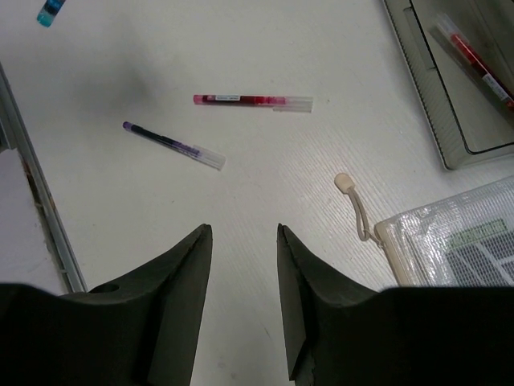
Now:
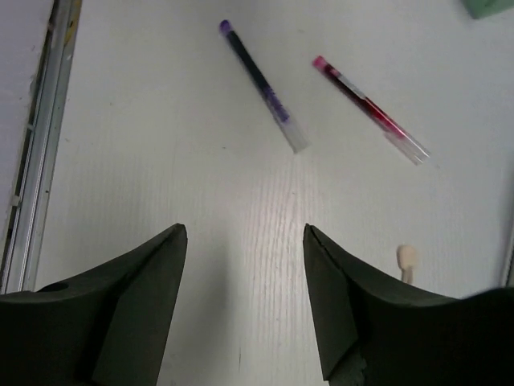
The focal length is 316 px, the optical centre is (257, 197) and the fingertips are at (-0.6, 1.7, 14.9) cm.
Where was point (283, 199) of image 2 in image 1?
[231, 204]
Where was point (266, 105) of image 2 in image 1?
[181, 154]
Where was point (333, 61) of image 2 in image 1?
[206, 91]
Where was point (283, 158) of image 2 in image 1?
[215, 179]
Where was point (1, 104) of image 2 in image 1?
[39, 269]
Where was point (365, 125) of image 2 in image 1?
[255, 113]
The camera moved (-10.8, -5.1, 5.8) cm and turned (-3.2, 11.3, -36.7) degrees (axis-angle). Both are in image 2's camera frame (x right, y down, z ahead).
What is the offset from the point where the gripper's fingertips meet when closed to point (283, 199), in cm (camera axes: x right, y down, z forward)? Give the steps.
Match in image 1: (231, 204)
Lens distortion: small
With the camera's turn undone = (231, 204) rotated by (3.2, -11.3, 36.7) degrees = (177, 150)
Shift in x = 177 - 283 = -106 px
Pixels from centre = 177 - 257 = -80 px
Depth = (focal length × move right - pixels from centre × move ahead) / shift = (316 × (-10.8) - (-80) × 5.8) / (-106) = (-3412.8 - (-464)) / (-106) = -2948.8 / (-106) = 27.8 cm
Right of the camera = (x - centre x) × depth / focal length = (283 - 257) × 27.8 / 316 = 2.3 cm
Down from the camera = (y - centre y) × depth / focal length = (199 - 197) × 27.8 / 316 = 0.2 cm
From the fingertips = (right, down, depth) - fingertips = (2.3, 0.2, 27.8) - (-0.6, 1.7, 14.9) = (2.9, -1.5, 12.9) cm
Between the fingers? no
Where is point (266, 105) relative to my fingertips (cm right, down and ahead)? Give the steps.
Match in image 1: (181, 154)
Lens distortion: small
With the camera's turn undone = (181, 154) rotated by (3.2, -11.3, 36.7) degrees = (165, 74)
Shift in x = 165 - 266 = -101 px
Pixels from centre = 165 - 257 = -92 px
Depth = (focal length × move right - pixels from centre × move ahead) / shift = (316 × (-10.8) - (-92) × 5.8) / (-101) = (-3412.8 - (-533.6)) / (-101) = -2879.2 / (-101) = 28.5 cm
Right of the camera = (x - centre x) × depth / focal length = (266 - 257) × 28.5 / 316 = 0.8 cm
Down from the camera = (y - centre y) × depth / focal length = (105 - 197) × 28.5 / 316 = -8.3 cm
From the fingertips = (right, down, depth) - fingertips = (0.8, -8.3, 28.5) - (-0.6, 1.7, 14.9) = (1.4, -10.0, 13.6) cm
Between the fingers? no
